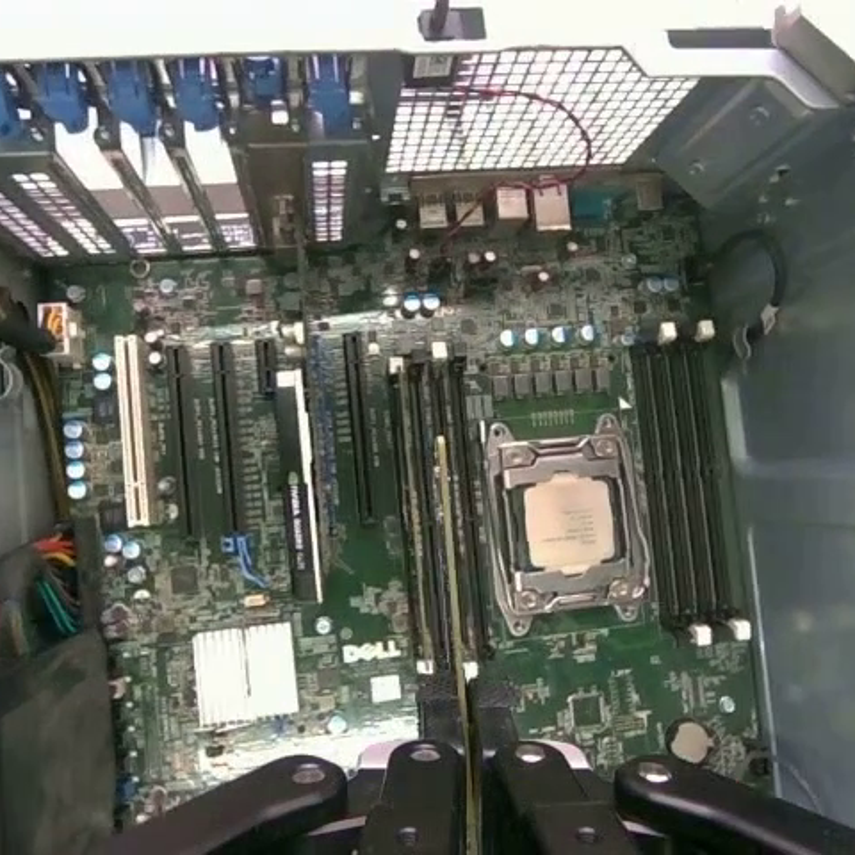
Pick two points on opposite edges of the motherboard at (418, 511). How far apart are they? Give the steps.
Physical size ~ 30.4 cm
Edges: (101, 546), (726, 478)
Apparent size = sqrt((726 - 101)**2 + (546 - 478)**2) = 629 px
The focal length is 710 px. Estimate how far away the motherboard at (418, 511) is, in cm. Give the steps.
Depth = focal length * physical size / apparent size = 710 * 30.4 / 629 = 34.3 cm
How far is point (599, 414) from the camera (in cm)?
35.5
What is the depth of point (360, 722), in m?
0.33
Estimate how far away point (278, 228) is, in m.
0.29
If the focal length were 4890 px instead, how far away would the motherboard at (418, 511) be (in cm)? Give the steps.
Depth = focal length * physical size / apparent size = 4890 * 30.4 / 629 = 236.3 cm
